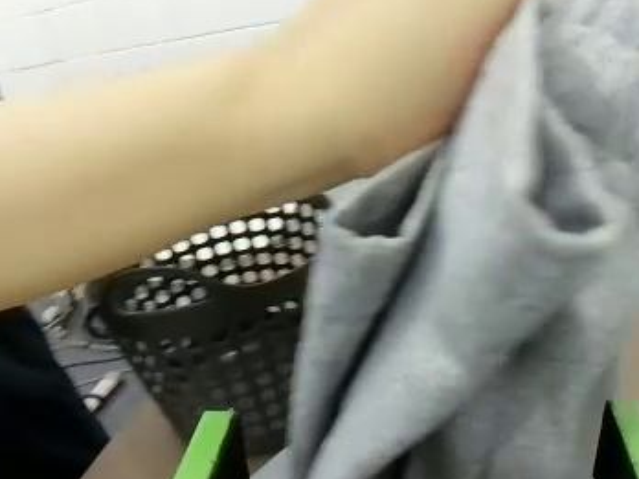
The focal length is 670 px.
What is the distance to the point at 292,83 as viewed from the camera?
0.169 m

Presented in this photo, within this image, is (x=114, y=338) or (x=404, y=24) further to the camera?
(x=114, y=338)

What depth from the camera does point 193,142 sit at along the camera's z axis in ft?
0.572

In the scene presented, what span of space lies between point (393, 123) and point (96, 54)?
2062mm

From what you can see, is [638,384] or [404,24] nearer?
[404,24]

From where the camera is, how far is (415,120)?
0.166m

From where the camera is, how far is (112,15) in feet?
6.271

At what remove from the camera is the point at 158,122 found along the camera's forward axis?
0.572 feet

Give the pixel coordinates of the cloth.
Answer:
[456, 417]

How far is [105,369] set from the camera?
2116mm

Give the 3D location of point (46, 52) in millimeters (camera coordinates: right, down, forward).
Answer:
(-928, -630, 2067)

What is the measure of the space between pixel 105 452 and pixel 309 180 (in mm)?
580

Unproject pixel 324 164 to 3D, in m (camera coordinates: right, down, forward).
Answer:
(0.001, -0.020, 0.174)

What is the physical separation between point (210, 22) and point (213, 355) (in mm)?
1501

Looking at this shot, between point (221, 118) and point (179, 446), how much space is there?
54.6cm

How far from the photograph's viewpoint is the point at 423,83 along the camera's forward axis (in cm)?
16.3

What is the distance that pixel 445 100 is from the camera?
16.5cm
